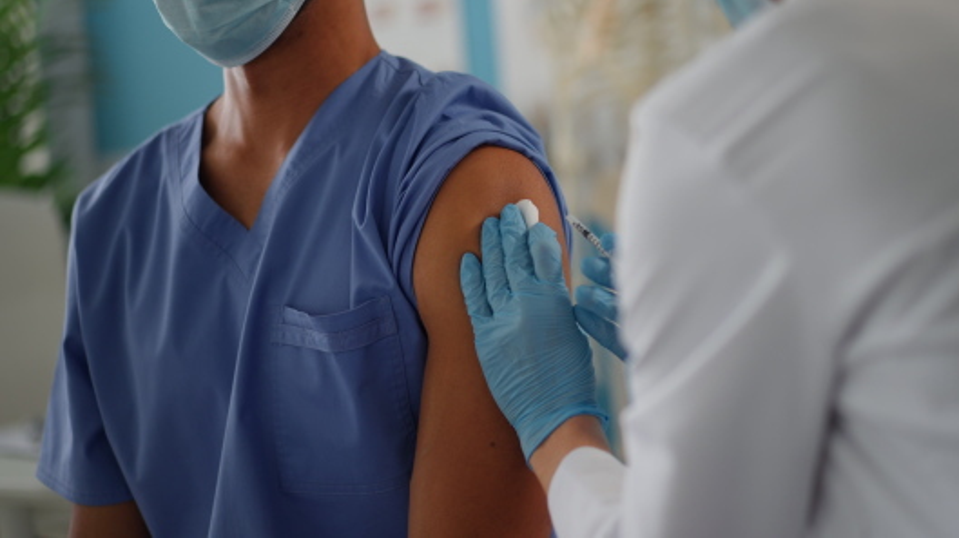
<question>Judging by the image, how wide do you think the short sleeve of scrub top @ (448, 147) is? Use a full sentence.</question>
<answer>The short sleeve of scrub top @ (448, 147) is approximately 0.17 m in width.</answer>
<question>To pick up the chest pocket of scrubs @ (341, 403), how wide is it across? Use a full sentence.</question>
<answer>The width of the chest pocket of scrubs @ (341, 403) is 0.15 m.</answer>
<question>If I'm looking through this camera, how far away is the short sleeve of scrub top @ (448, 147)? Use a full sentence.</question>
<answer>Measured from the camera, the short sleeve of scrub top @ (448, 147) is 1.41 m away.</answer>
